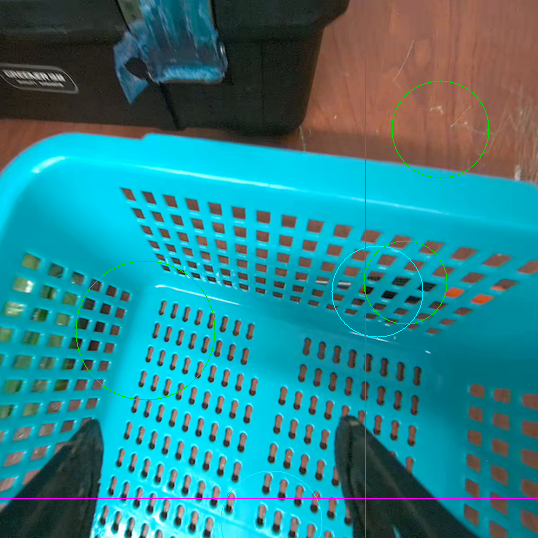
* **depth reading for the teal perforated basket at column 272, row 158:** 10.7 centimeters
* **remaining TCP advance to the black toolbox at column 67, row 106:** 20.6 centimeters
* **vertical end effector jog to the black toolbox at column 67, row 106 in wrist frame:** 8.7 centimeters up
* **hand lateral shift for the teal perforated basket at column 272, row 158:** 1.5 centimeters to the right
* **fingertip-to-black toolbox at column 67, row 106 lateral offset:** 13.0 centimeters to the left
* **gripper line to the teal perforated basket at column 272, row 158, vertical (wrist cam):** 7.2 centimeters up
